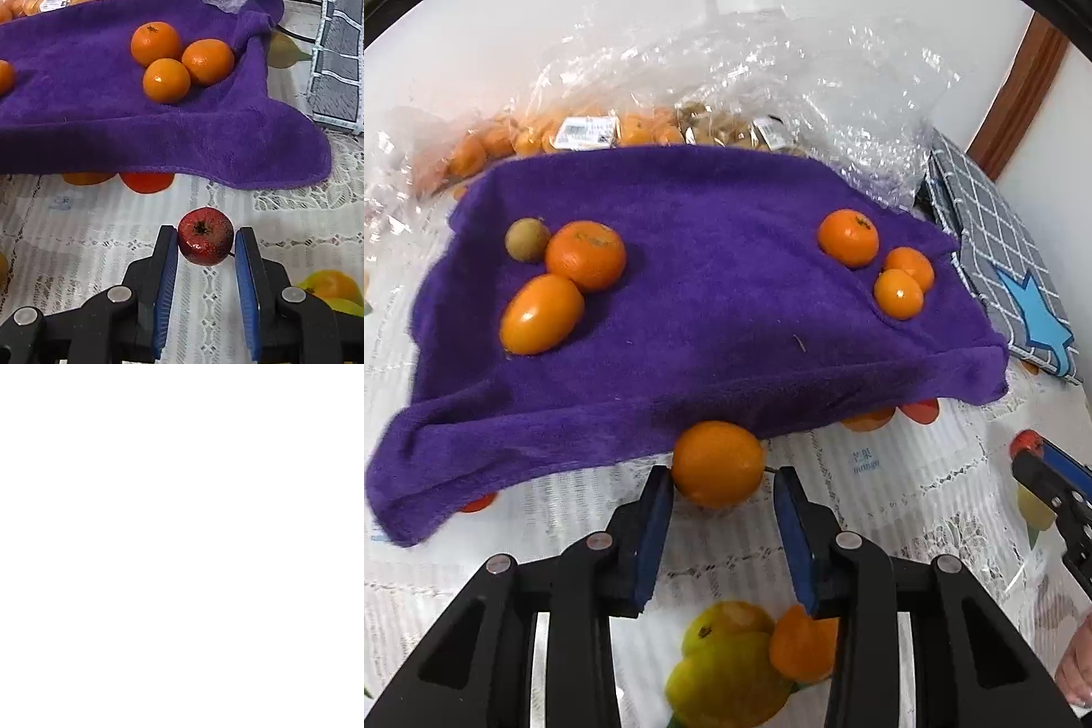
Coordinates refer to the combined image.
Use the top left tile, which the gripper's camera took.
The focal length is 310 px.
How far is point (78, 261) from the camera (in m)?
0.16
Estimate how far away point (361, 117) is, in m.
0.18
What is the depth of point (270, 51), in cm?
27.4
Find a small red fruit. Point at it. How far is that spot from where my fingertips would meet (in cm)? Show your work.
Where the fingertips would meet: at (208, 242), depth ≈ 12.9 cm
Small red fruit: at (205, 236), depth ≈ 11.4 cm
Forward = object depth − fingertip depth = 11.4 − 12.9 = -1.5 cm
Right of the fingertips ≈ -0.1 cm
Down from the fingertips ≈ -0.7 cm
Straight-line distance = √(forward² + right² + down²) = √((-1.5)² + (-0.1)² + (-0.7)²) = 1.7 cm
